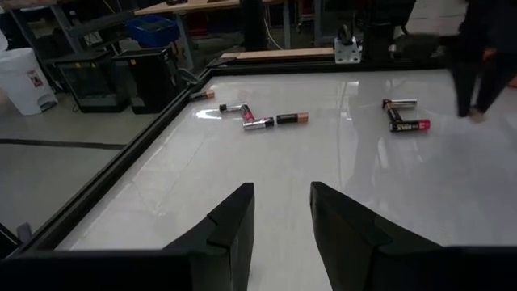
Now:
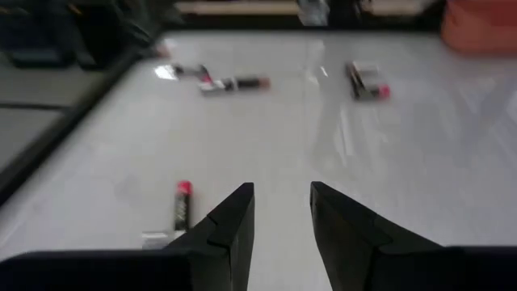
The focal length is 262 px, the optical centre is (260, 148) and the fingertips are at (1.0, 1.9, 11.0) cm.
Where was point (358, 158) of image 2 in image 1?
[396, 185]
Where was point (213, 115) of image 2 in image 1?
[254, 148]
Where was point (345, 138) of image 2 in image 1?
[383, 168]
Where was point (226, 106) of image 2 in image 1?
[266, 140]
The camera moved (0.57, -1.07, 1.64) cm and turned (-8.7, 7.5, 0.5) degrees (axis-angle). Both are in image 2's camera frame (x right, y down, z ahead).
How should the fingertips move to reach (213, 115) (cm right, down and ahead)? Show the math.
Same point in image 1: (254, 148)
Lens distortion: small
With the camera's turn undone = (254, 148) rotated by (8.7, -7.5, -0.5) degrees = (219, 108)
Shift in y = 108 - 115 = -7 px, too small to triangulate
Depth ≈ 34.1 cm
Right of the camera = (x - centre x) * depth / focal length = (213 - 260) * 34.1 / 262 = -6.1 cm
Down from the camera = (y - centre y) * depth / focal length = (115 - 148) * 34.1 / 262 = -4.3 cm
Offset = (right, down, depth) - fingertips = (-6.1, -4.3, 34.1) - (1.0, 1.9, 11.0) = (-7.1, -6.2, 23.1) cm
Would closing now pinch that exact spot? no
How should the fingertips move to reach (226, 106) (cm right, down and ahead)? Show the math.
Same point in image 1: (266, 140)
Lens distortion: small
With the camera's turn undone = (266, 140) rotated by (8.7, -7.5, -0.5) degrees = (231, 100)
Shift in y = 100 - 106 = -6 px, too small to triangulate
Depth ≈ 35.5 cm
Right of the camera = (x - centre x) * depth / focal length = (226 - 260) * 35.5 / 262 = -4.6 cm
Down from the camera = (y - centre y) * depth / focal length = (106 - 148) * 35.5 / 262 = -5.7 cm
Offset = (right, down, depth) - fingertips = (-4.6, -5.7, 35.5) - (1.0, 1.9, 11.0) = (-5.6, -7.6, 24.5) cm
Would closing now pinch that exact spot? no
